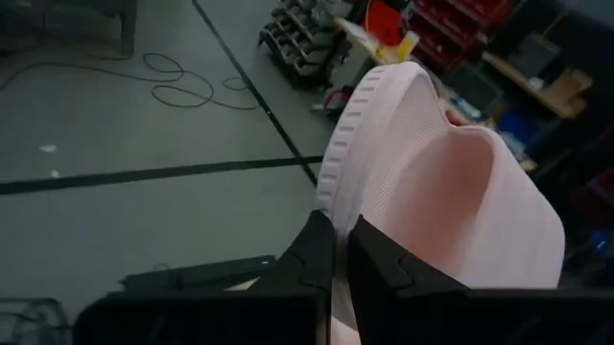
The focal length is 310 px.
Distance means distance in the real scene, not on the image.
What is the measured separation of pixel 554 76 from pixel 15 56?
537.6cm

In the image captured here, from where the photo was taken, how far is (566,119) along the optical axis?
12.407ft

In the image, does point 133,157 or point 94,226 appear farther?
point 133,157

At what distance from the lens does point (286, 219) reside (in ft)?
6.309

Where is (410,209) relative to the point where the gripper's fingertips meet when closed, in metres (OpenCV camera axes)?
(0.036, -0.003, 0.033)

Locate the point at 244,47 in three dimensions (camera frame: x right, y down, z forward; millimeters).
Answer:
(-702, -1388, 3356)

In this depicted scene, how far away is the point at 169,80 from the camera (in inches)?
92.40

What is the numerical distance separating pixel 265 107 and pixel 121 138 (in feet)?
4.094

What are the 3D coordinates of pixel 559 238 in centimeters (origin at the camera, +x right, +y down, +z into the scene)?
(12.1, 3.0, 14.8)

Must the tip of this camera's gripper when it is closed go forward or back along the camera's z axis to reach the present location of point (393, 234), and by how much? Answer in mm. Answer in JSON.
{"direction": "forward", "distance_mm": 26}

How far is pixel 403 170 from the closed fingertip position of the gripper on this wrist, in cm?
4.8

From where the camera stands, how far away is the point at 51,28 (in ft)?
6.866

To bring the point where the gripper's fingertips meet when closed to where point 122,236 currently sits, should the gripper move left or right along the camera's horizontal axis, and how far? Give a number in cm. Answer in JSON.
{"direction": "left", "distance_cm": 84.7}

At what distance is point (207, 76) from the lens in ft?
8.624

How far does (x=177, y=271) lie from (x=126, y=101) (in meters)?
1.560

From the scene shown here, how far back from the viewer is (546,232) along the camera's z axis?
0.469 feet

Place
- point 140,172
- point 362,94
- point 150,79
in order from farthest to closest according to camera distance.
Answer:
point 150,79 > point 140,172 > point 362,94

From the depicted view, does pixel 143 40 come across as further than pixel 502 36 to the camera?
No

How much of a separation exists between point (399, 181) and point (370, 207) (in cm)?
2.3

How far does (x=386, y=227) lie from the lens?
0.133 m

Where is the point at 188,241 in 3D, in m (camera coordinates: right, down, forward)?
(-0.590, 0.326, 1.517)

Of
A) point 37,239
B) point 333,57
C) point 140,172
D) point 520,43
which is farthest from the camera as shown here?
point 520,43

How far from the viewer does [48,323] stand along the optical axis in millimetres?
1055

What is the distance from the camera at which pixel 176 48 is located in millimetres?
2693

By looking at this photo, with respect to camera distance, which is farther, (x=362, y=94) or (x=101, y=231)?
(x=101, y=231)

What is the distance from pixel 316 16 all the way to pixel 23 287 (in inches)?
114.33

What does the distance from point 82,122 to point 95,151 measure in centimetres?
23.7
